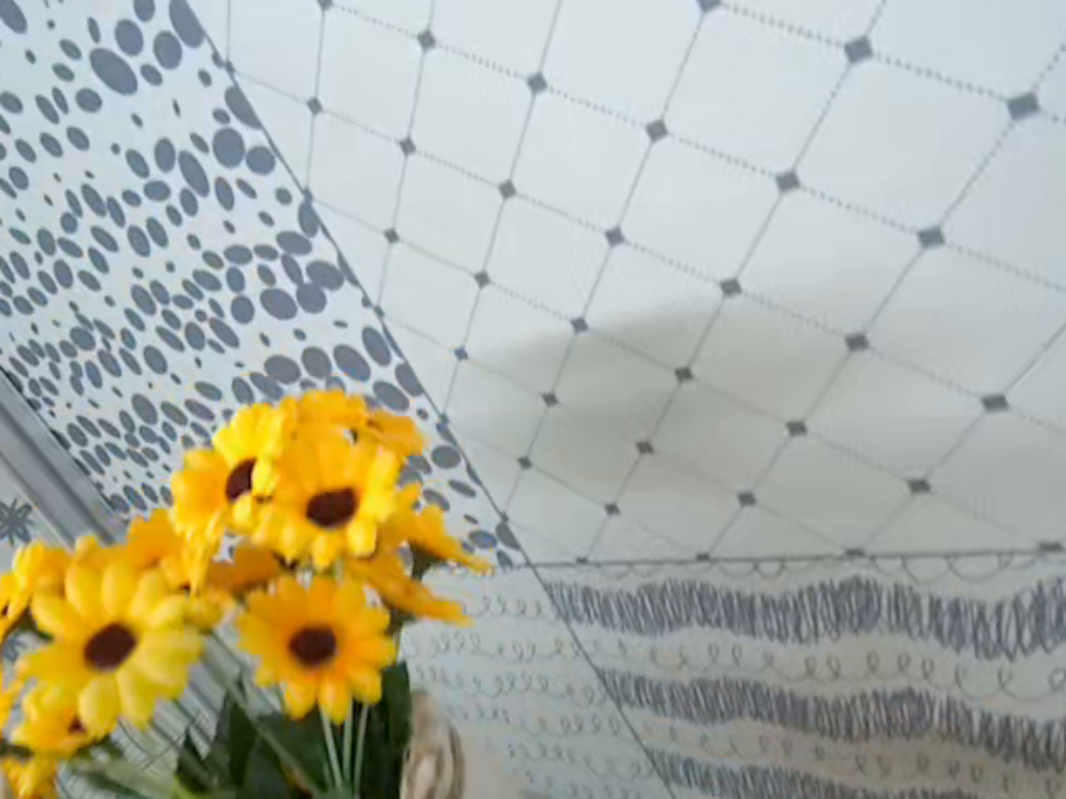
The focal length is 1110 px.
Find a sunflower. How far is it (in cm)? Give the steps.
Location: (314, 629)
Edge pixels: (285, 580), (355, 702)
Size in pixels = √((355 - 285)² + (702 - 580)²) = 141 px
Physical size ≈ 3.1 cm
Distance from the camera = focal length × physical size / size in pixels = 1110 × 3.1 / 141 = 24.4 cm
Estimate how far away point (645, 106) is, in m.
0.348
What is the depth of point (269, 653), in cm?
25.6
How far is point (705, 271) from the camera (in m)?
0.375
